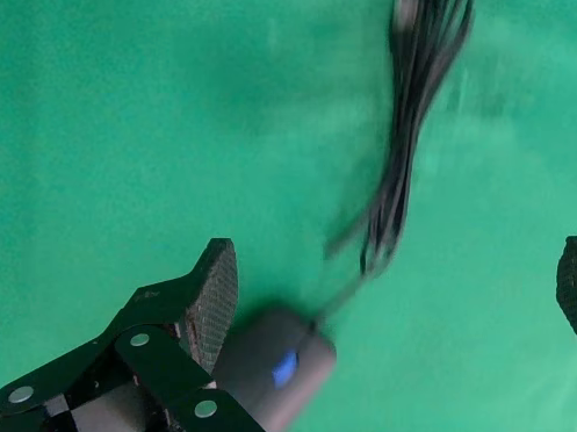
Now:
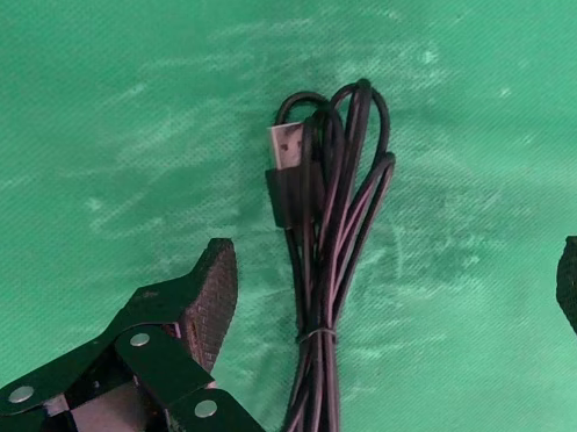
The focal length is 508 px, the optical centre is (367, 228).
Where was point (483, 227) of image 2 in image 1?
[502, 125]
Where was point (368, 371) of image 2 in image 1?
[416, 215]
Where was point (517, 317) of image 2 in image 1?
[518, 192]
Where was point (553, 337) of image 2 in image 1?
[540, 210]
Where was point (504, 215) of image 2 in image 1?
[517, 119]
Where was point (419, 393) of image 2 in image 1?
[447, 235]
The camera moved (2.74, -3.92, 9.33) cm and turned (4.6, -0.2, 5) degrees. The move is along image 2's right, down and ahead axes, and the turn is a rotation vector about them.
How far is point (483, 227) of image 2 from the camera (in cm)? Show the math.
Same point in image 1: (502, 125)
Lens distortion: small
Without the rotation = (502, 125) rotated by (-4.6, 0.2, -5) degrees = (494, 156)
Parallax in y = 156 - 227 = -71 px
Pixels from centre = 156 - 228 = -72 px
Depth = (focal length * move down - pixels from centre * move ahead) / parallax = (508 * (-3.92) - (-72) * 9.33) / (-71) = (-1991.36 - (-671.76)) / (-71) = -1319.6 / (-71) = 18.6 cm
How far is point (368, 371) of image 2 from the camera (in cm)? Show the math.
Same point in image 1: (416, 215)
Lens distortion: small
Without the rotation = (416, 215) rotated by (-4.6, 0.2, -5) degrees = (418, 251)
Parallax in y = 251 - 371 = -120 px
Pixels from centre = 251 - 228 = 23 px
Depth = (focal length * move down - pixels from centre * move ahead) / parallax = (508 * (-3.92) - 23 * 9.33) / (-120) = (-1991.36 - 214.59) / (-120) = -2205.95 / (-120) = 18.4 cm
